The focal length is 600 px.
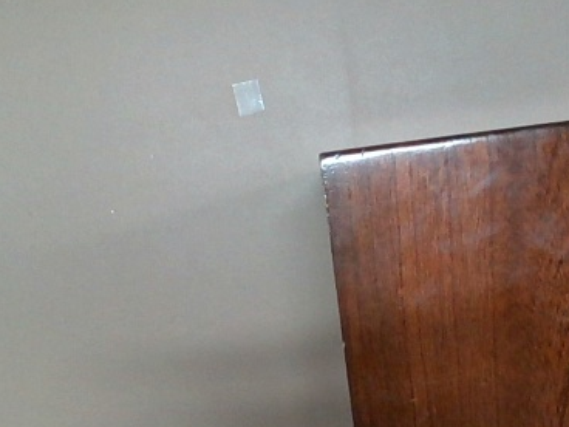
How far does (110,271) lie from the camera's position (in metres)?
0.57

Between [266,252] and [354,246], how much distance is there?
220mm

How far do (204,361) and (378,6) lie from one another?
363 millimetres

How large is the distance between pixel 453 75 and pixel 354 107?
3.68 inches

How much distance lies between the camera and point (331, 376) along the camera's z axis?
1.819 ft

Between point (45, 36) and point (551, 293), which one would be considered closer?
point (551, 293)

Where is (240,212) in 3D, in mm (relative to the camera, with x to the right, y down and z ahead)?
(-41, 0, 558)

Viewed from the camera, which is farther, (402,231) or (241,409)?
(241,409)

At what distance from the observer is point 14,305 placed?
0.57 m

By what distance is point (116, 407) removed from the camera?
56.8 centimetres

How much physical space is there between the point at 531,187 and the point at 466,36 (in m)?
0.25

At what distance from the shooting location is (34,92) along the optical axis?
1.861ft

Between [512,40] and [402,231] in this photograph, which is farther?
[512,40]

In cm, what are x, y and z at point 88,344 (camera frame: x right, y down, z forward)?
(-18.7, 12.5, 56.8)

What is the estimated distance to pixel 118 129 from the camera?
56.3cm

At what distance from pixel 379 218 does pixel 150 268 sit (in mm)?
288

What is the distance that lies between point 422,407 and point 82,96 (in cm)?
41.2

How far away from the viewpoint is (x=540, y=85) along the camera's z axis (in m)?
0.54

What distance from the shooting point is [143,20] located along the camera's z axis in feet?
1.84

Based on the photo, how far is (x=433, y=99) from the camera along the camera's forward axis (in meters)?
0.55

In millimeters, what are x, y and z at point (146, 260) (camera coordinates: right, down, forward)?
(-130, 45, 564)
